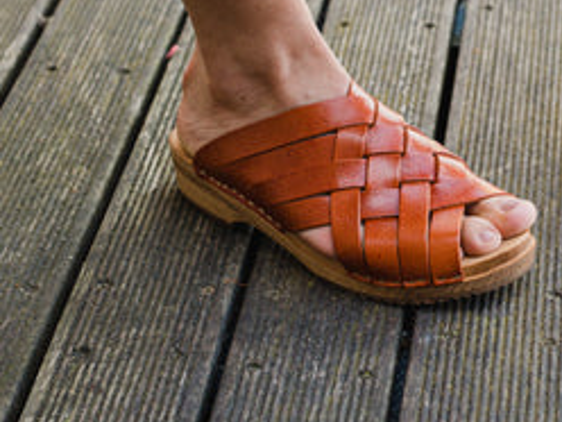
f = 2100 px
Input: Tell me how wide the woven leather sandal @ (356, 198) is. (Unit: metres) Round it.
Output: 0.1 m
Input: depth from camera for the woven leather sandal @ (356, 198)
(Unit: metres) Round it.
Output: 1.3 m
